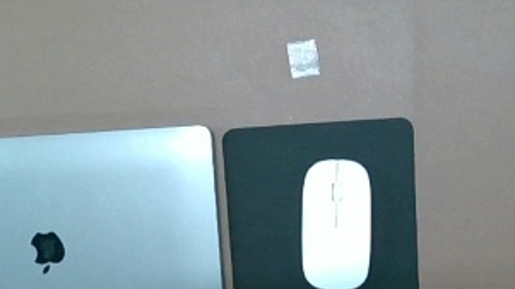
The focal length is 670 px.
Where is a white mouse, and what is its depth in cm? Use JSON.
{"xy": [337, 183], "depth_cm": 56.8}
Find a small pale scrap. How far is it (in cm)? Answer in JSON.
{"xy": [303, 52], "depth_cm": 55.4}
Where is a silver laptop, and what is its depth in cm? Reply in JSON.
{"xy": [48, 252], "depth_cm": 58.7}
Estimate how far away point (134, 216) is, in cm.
57.6
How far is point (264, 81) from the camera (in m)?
0.560
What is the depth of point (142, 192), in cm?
57.3
